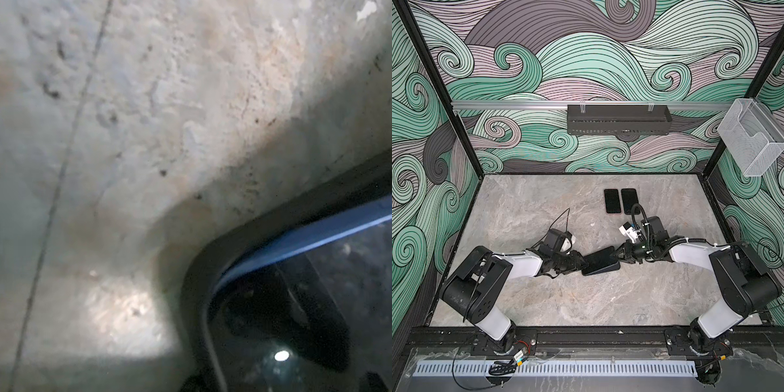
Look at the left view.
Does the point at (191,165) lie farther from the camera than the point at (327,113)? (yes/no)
no
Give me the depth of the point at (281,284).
Around 8.7 cm.
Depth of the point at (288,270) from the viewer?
Close to 8.7 cm.
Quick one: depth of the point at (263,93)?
Roughly 9.6 cm from the viewpoint.
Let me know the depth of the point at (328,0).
Roughly 10.2 cm from the viewpoint.
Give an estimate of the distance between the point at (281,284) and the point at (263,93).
About 4.4 cm.
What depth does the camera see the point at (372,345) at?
Maybe 9.6 cm.
